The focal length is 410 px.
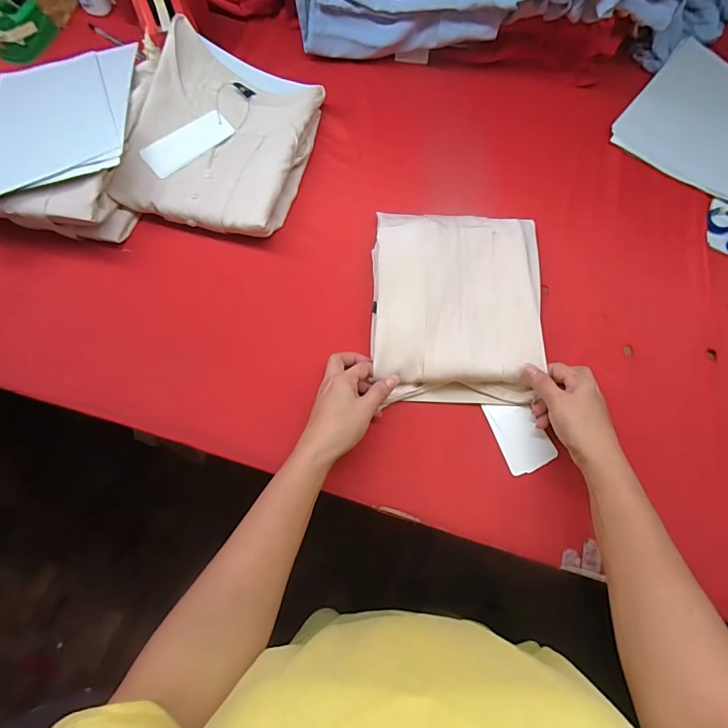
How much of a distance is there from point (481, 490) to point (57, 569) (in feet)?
4.368

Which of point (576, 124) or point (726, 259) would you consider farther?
point (576, 124)

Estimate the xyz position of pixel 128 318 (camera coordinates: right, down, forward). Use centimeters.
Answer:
(-29.6, -5.9, 52.6)

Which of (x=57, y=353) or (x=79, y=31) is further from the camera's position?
(x=79, y=31)

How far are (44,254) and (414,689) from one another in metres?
0.624

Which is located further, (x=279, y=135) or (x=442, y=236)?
(x=279, y=135)

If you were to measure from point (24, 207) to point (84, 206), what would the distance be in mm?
72

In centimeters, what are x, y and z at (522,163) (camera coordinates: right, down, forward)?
(23.5, -29.7, 58.5)

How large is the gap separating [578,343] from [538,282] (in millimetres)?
98

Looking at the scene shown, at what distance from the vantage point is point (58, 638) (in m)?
1.144

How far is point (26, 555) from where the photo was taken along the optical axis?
1209 millimetres

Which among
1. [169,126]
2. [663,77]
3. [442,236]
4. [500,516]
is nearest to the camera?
[500,516]

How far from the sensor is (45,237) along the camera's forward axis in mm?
534

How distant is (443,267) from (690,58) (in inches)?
23.19

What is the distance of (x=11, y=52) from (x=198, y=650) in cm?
87.8

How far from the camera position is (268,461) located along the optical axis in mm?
457

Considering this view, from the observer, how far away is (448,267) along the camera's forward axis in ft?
1.559

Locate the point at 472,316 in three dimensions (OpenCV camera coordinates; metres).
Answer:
(0.127, -0.056, 0.466)

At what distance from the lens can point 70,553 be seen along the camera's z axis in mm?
1228

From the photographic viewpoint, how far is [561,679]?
0.770 ft

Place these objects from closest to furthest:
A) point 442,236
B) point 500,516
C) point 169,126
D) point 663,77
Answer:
point 500,516 < point 442,236 < point 169,126 < point 663,77

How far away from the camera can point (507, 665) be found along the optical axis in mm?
247

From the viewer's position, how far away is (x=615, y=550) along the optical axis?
13.16 inches
